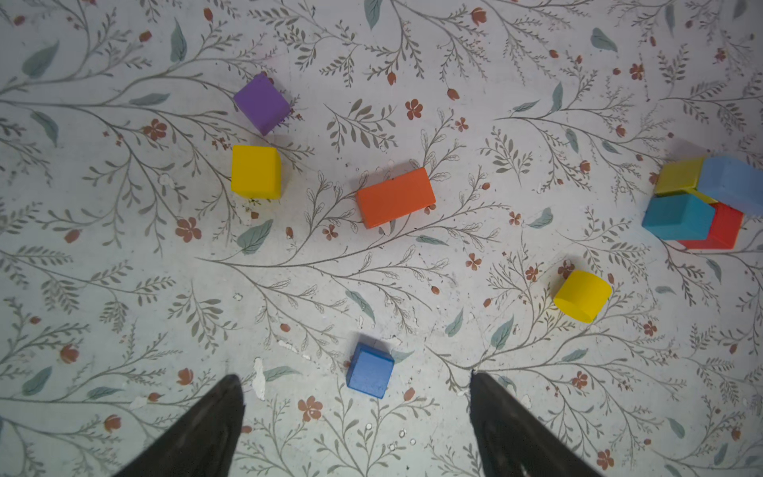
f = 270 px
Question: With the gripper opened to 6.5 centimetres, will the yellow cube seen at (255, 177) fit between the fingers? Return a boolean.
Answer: true

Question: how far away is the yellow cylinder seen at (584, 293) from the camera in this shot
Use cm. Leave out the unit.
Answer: 22.2

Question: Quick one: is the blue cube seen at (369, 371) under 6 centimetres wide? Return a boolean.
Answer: true

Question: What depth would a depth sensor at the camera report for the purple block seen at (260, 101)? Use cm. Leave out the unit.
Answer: 20.3

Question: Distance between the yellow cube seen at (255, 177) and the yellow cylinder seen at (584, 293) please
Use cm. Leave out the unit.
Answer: 27.5

